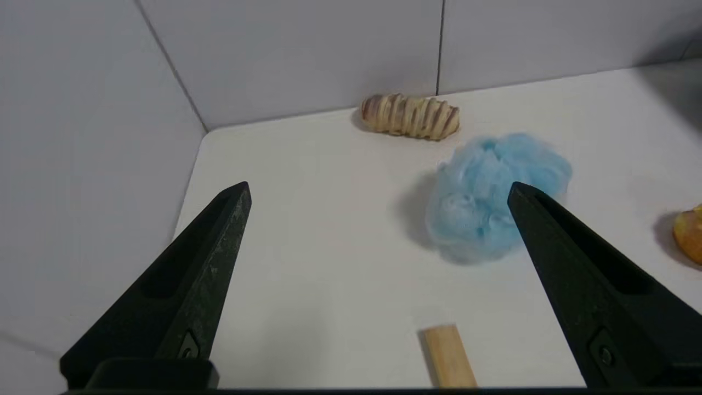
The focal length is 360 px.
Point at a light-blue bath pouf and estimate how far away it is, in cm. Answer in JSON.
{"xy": [493, 198], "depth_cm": 31.7}
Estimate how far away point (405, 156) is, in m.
0.489
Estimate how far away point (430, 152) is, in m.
0.489
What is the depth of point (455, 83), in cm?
55.4
